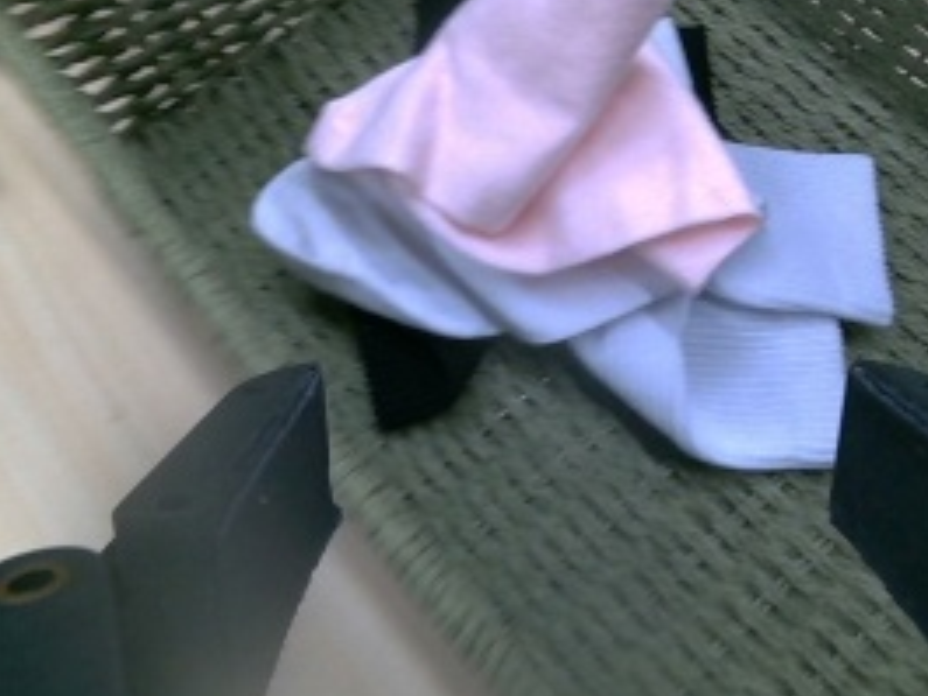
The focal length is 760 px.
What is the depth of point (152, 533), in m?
0.066
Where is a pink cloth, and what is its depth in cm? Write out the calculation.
Location: (537, 127)
Endpoints: (436, 40), (751, 230)
Size in the image = sqrt((751 - 436)^2 + (230 - 40)^2) = 368 px
Physical size: about 10.9 cm
Distance from the camera = focal length * physical size / size in the image = 760 * 10.9 / 368 = 22.5 cm
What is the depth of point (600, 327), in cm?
24.1
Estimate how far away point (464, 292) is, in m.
0.249
